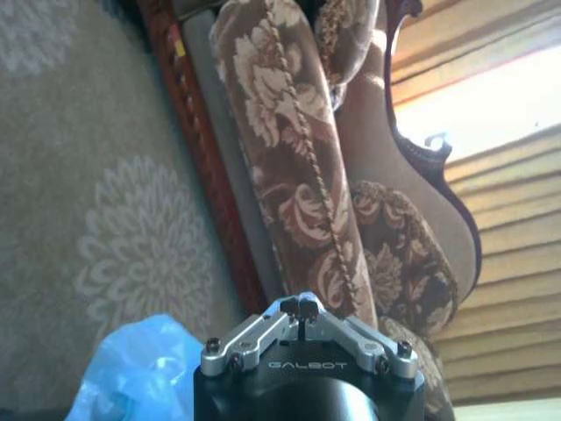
Say the depth of the surface at (x=95, y=246). [mm] Tell me briefly.

572 mm.

Give me the depth of the surface at (x=506, y=68). [mm] Answer in a sentence.

It's 1870 mm away.

Tell me the distance from the camera to the surface at (x=337, y=147). [mm] Tell me briefly.

Maybe 735 mm.

